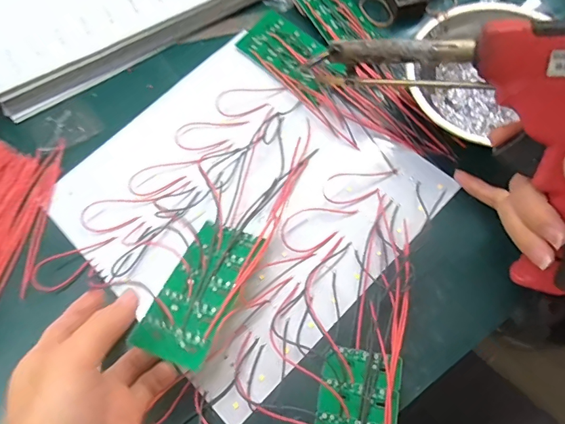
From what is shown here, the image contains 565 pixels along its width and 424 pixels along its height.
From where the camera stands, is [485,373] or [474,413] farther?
[485,373]

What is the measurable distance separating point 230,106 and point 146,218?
0.370 feet

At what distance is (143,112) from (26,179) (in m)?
0.108

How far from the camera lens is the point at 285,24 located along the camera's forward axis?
1.256 feet

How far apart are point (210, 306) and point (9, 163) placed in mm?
223

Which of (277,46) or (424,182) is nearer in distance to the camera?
(424,182)

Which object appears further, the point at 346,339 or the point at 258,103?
the point at 258,103

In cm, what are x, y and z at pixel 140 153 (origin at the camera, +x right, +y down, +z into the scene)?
(-11.4, -4.7, 35.0)

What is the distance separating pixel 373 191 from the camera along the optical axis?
0.318 meters

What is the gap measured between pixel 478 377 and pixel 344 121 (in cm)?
30.7

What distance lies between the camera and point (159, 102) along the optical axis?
375mm

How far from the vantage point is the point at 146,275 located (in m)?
0.309

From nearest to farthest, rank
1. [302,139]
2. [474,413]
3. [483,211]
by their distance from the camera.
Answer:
[483,211], [302,139], [474,413]

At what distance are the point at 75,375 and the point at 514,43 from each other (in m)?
0.263

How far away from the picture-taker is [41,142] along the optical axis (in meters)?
0.367

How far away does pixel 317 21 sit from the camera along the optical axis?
14.97 inches

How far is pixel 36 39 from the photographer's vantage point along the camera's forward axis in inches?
15.21

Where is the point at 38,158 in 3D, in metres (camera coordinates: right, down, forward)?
(-0.200, -0.044, 0.358)

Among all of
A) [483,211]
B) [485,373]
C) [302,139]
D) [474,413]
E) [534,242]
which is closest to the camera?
[534,242]

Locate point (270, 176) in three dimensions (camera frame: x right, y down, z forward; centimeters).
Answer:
(-0.9, -2.7, 33.1)

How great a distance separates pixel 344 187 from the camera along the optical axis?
319 millimetres

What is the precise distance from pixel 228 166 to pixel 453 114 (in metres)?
0.179

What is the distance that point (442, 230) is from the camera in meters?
0.295
